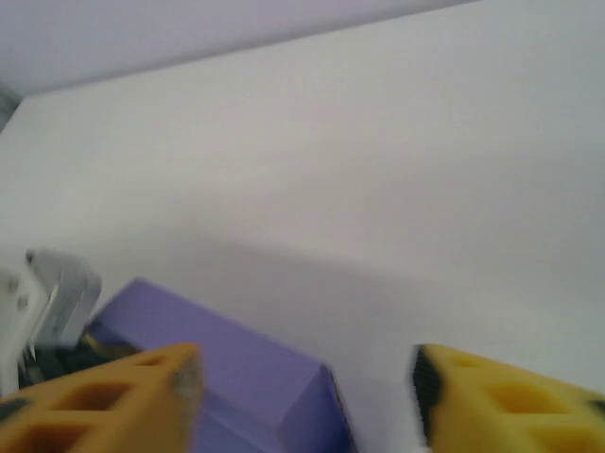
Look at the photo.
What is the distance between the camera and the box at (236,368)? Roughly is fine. ~0.18 metres.
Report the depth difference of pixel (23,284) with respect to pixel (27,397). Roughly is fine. ~0.13 metres.
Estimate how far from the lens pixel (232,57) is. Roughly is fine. ~0.51 metres.
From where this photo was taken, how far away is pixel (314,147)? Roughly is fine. ~0.38 metres.
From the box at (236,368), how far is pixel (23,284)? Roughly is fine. ~0.12 metres.
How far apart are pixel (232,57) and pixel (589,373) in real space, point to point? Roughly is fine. ~0.51 metres.
